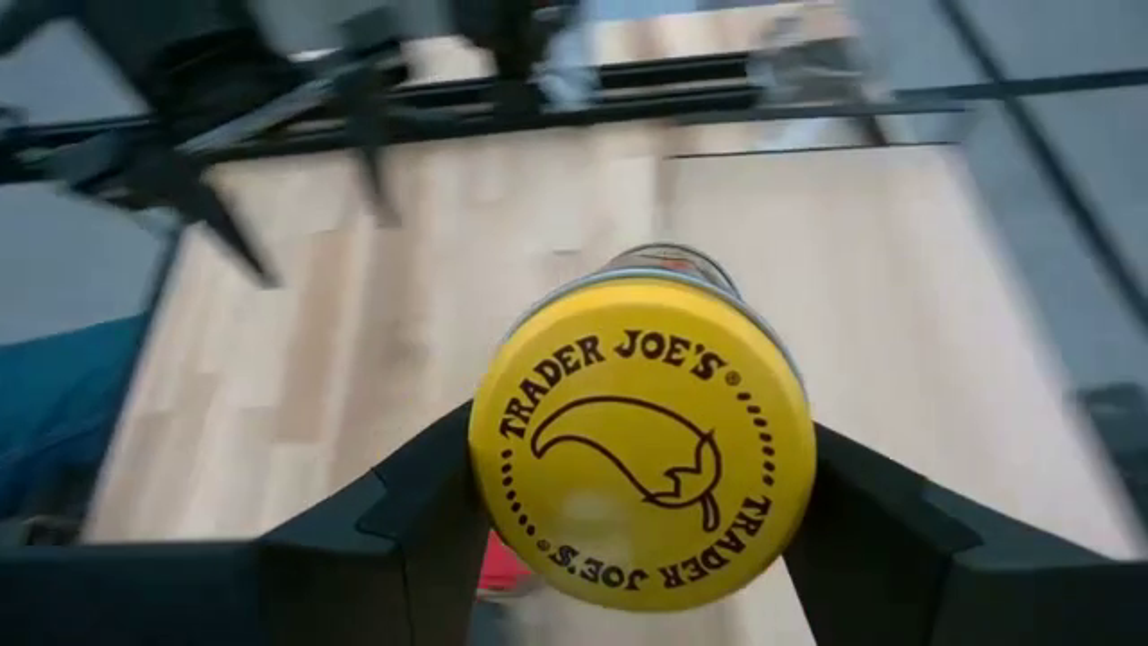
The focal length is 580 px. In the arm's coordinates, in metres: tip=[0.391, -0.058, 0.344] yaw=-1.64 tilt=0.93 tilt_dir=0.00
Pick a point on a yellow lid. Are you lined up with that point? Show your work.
Yellow lid: pixel (643, 427)
Where the gripper would land if lowered straight down: (632, 427)
Error right in the image ≈ 0.001 m
Error up in the image ≈ -0.012 m
Image right, in the arm's axes = (cos(yaw), sin(yaw)) = (cos(-1.64), sin(-1.64)) = (-0.069, -0.998)
Image up, in the arm's axes = (-sin(yaw), cos(yaw)) = (0.998, -0.069)
Move = error right × image right + error up × image up = 0.001 × (-0.069, -0.998) + (-0.012) × (0.998, -0.069) = (-0.012, 0.000) m
Target = tip + move = (0.391, -0.058) + (-0.012, 0.000) = (0.379, -0.058) m
Length of the move = √((-0.012)² + 0.000²) = 0.012 m
Lined up (within 0.02 m)? 0.012 < 0.02, so yes
